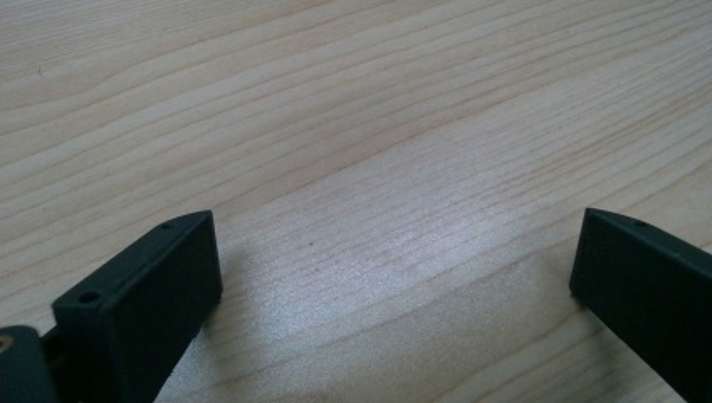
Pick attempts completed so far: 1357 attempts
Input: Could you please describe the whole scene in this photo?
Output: The photo shows a pale surface with a flowing wood grain and a soft patch of reflected light. Two dark gripper jaws reach in from the lower left and right edges. Nothing else is resting on the surface.
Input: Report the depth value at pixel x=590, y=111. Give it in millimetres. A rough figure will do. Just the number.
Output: 111
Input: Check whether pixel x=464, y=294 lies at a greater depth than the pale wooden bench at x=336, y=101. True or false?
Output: False.
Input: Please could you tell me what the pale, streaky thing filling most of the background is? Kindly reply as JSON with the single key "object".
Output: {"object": "wood-grain surface"}
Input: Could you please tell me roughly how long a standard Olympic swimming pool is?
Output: A standard Olympic swimming pool is 50 metres long.
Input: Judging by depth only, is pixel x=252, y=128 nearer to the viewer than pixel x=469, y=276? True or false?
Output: False.
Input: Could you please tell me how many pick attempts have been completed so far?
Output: 1357 attempts
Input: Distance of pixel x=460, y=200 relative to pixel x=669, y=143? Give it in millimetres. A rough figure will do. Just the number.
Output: 66
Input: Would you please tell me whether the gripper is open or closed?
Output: The gripper is open.
